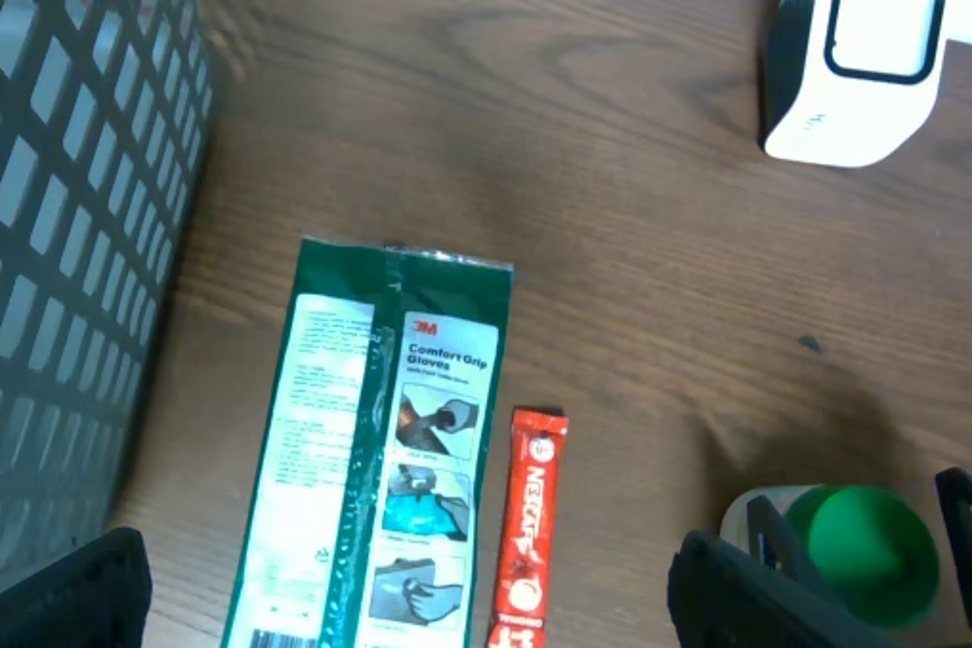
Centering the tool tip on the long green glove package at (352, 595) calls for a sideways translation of 3cm to the left.
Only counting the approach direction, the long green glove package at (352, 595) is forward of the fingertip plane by 18cm.
